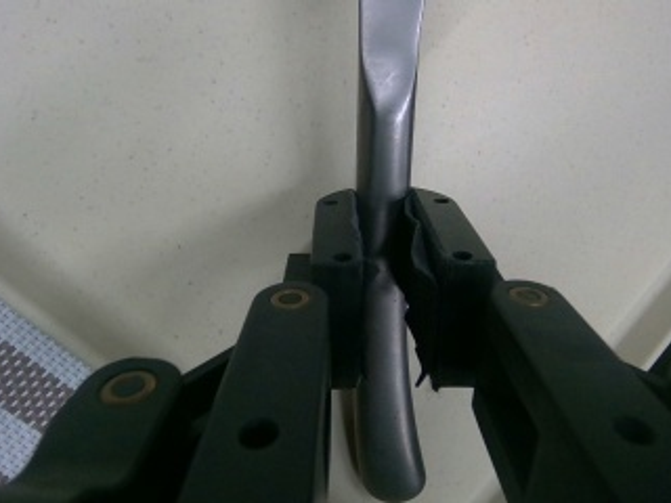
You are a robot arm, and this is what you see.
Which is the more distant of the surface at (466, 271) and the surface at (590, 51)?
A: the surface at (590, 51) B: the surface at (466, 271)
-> A
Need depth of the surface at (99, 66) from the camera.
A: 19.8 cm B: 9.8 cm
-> B
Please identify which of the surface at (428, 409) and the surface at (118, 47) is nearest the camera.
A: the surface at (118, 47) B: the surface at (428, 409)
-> A
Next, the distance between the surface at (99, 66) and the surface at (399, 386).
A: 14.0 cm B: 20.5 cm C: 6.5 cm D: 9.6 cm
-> D
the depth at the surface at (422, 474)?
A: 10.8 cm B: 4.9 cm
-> A
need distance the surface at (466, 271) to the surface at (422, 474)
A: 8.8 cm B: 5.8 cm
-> B
